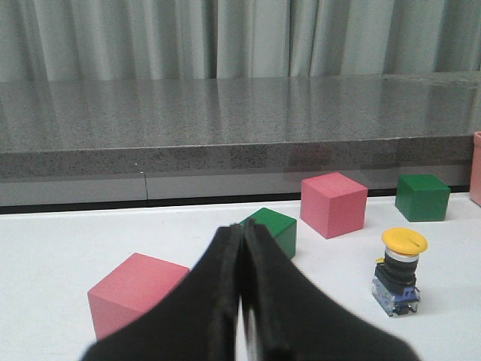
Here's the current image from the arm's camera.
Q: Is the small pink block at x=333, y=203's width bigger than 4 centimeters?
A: yes
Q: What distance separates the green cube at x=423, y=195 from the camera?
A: The camera is separated from the green cube at x=423, y=195 by 49.2 centimeters.
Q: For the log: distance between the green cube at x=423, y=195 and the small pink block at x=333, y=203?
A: The green cube at x=423, y=195 and the small pink block at x=333, y=203 are 13.3 centimeters apart.
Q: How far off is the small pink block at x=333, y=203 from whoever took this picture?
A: The small pink block at x=333, y=203 lies at roughly 45.4 centimeters from the camera.
